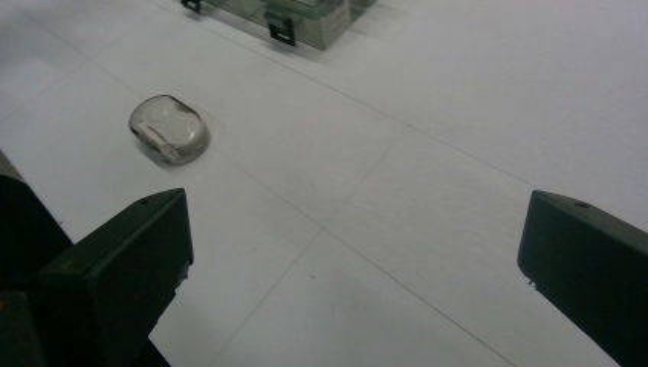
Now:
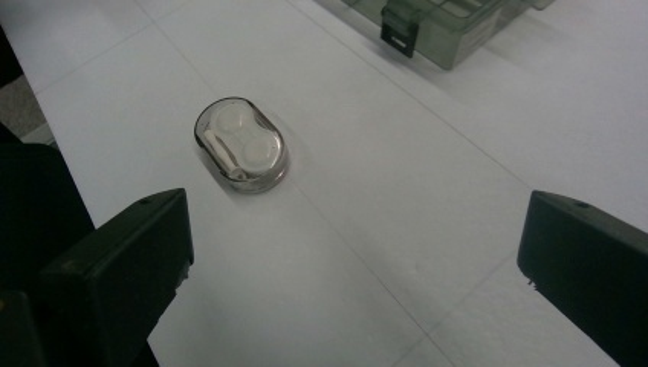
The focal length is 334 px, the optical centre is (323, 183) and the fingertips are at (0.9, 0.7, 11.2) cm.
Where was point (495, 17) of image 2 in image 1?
[347, 5]
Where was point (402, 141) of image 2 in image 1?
[296, 105]
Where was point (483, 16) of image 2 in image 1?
[333, 3]
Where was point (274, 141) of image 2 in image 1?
[193, 119]
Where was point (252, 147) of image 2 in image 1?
[177, 127]
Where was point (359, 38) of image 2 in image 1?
[255, 40]
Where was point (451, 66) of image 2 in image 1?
[324, 46]
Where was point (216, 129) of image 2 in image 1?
[147, 120]
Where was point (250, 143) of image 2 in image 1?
[174, 124]
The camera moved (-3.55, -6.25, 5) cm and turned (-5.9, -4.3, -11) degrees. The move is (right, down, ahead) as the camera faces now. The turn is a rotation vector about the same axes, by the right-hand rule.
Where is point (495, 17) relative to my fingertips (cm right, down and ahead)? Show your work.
Match in image 1: (347, 5)
Lens distortion: small
With the camera's turn undone = (347, 5) rotated by (5.9, 4.3, 11) degrees = (414, -33)
Shift in x = 414 − 495 = -81 px
Pixels from centre = 414 − 323 = 91 px
Depth = (focal length × move right − pixels from centre × move ahead) ÷ shift = (334 × (-3.55) − 91 × 5) ÷ (-81) = (-1185.7 − 455) ÷ (-81) = -1640.7 ÷ (-81) = 20.3 cm
Right of the camera ≈ 10.7 cm
Down from the camera ≈ -10.2 cm
From the fingertips = (right, down, depth) − fingertips = (10.7, -10.2, 20.3) − (0.9, 0.7, 11.2) = (9.8, -10.9, 9.1) cm
Between the fingers? no
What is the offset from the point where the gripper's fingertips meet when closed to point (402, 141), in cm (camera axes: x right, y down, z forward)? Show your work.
Match in image 1: (296, 105)
Lens distortion: small
With the camera's turn undone = (296, 105) rotated by (5.9, 4.3, 11) degrees = (340, 67)
Shift in y = 67 − 141 = -74 px
Pixels from centre = 67 − 183 = -116 px
Depth = (focal length × move down − pixels from centre × move ahead) ÷ shift = (334 × (-6.25) − (-116) × 5) ÷ (-74) = (-2087.5 − (-580)) ÷ (-74) = -1507.5 ÷ (-74) = 20.4 cm
Right of the camera = (x − centre x) × depth ÷ focal length = (402 − 323) × 20.4 ÷ 334 = 4.8 cm
Down from the camera = (y − centre y) × depth ÷ focal length = (141 − 183) × 20.4 ÷ 334 = -2.6 cm
From the fingertips = (right, down, depth) − fingertips = (4.8, -2.6, 20.4) − (0.9, 0.7, 11.2) = (3.9, -3.3, 9.2) cm
Between the fingers? no
